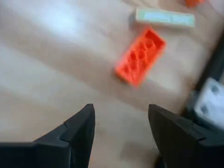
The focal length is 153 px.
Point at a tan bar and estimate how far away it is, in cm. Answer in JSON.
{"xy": [164, 18], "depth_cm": 18.7}
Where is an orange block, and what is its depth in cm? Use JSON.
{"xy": [140, 56], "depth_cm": 18.4}
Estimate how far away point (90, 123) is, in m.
0.101
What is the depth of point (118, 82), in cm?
19.9
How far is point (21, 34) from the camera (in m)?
0.167
